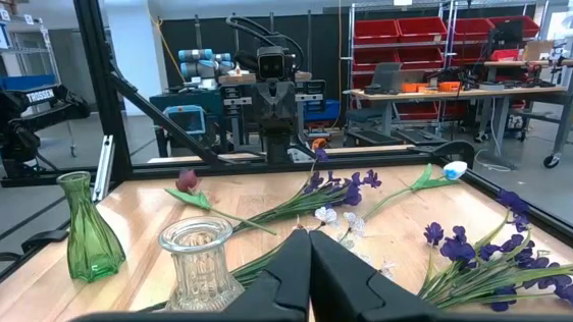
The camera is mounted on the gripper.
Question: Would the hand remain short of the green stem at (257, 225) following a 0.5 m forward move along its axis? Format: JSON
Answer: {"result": false}

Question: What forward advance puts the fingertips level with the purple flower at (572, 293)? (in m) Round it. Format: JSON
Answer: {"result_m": 0.16}

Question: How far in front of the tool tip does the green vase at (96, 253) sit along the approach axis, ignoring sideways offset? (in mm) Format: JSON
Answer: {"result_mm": 245}

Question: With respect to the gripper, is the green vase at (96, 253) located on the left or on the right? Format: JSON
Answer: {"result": "left"}

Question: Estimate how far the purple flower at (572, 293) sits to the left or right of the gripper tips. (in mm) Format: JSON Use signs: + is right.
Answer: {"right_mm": 274}

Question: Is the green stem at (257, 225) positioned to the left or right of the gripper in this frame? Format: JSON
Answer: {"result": "left"}

